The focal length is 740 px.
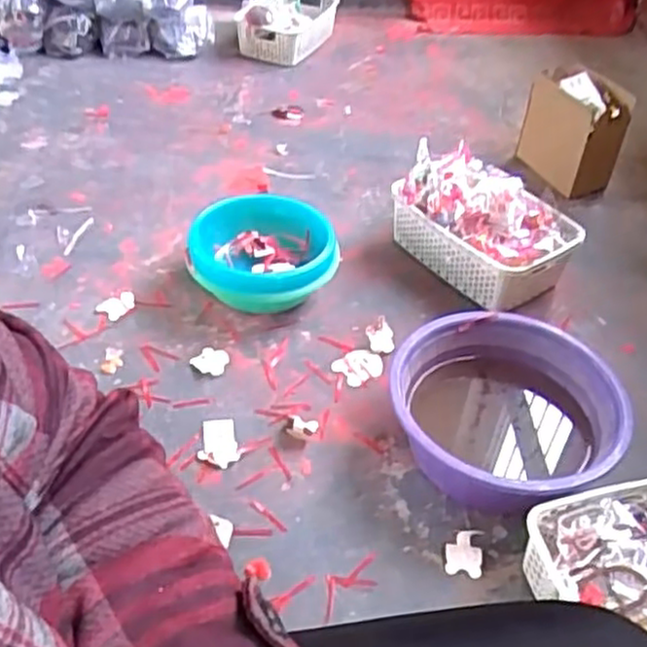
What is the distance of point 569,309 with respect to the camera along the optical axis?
122.5 centimetres

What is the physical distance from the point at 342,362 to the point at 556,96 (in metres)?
0.73

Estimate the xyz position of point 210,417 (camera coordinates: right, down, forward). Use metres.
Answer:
(-0.155, 0.130, 1.011)

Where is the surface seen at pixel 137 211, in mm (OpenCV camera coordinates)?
(-359, -216, 1418)

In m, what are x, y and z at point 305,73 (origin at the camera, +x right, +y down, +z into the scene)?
(-0.047, -0.621, 1.839)

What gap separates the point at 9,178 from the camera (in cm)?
148.7

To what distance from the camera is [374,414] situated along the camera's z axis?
1.03 m

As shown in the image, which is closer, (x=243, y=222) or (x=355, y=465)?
(x=355, y=465)

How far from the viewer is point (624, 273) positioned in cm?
131.0

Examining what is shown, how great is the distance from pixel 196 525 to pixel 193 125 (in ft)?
4.85

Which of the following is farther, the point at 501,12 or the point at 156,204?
the point at 501,12

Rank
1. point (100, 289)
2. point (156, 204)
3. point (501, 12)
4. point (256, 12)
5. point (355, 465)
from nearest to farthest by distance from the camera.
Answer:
point (355, 465) < point (100, 289) < point (156, 204) < point (256, 12) < point (501, 12)

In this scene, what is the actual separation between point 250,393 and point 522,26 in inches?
61.15

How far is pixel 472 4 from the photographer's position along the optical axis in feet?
6.70

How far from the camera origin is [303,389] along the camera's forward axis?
1069 mm

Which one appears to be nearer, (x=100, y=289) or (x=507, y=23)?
(x=100, y=289)

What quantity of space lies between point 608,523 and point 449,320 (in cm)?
33.3

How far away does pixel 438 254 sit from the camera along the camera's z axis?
1.23 m

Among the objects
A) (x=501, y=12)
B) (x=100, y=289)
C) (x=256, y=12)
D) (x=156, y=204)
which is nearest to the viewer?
(x=100, y=289)

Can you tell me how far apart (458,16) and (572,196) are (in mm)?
839

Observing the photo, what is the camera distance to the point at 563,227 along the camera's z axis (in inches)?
46.42

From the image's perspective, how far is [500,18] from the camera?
207.7 centimetres

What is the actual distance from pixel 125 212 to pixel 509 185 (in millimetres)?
716
